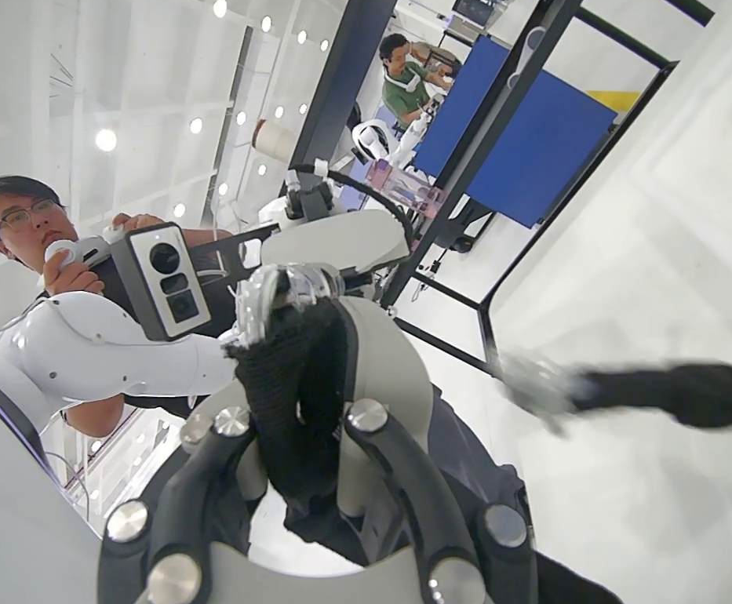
Query: Is pixel x=187, y=12 more in the foreground than pixel x=34, y=492?
a) Yes b) No
Result: b) No
Query: Which one is farther, camera-wise: pixel x=478, y=230 or pixel x=46, y=552?
a) pixel x=46, y=552 b) pixel x=478, y=230
Result: b) pixel x=478, y=230
Query: Is pixel x=169, y=180 out past 7 meters from the camera?
a) No b) Yes
Result: a) No
